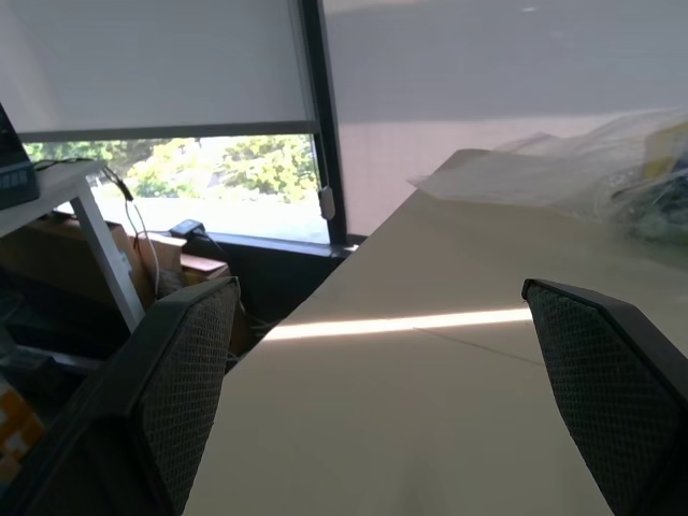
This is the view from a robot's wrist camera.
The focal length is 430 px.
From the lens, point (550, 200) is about 43 cm away.
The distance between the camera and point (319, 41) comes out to 87 cm.
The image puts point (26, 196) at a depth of 81 cm.
